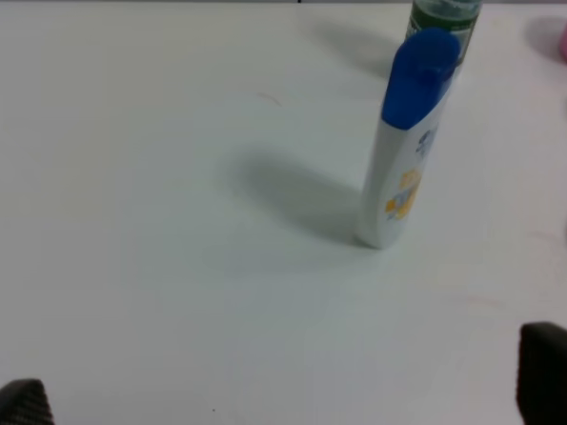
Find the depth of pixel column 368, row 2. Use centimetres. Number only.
67.2

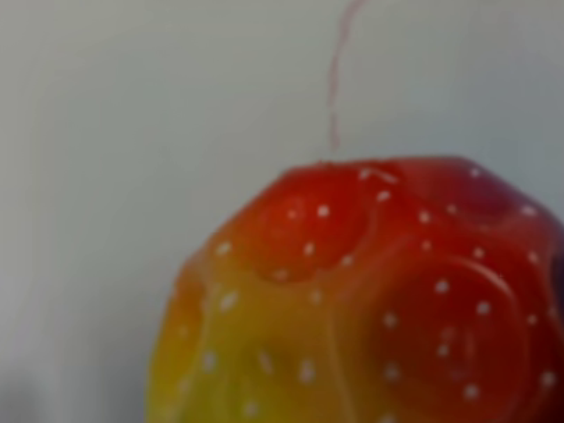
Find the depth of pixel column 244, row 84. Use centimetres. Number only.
13.5

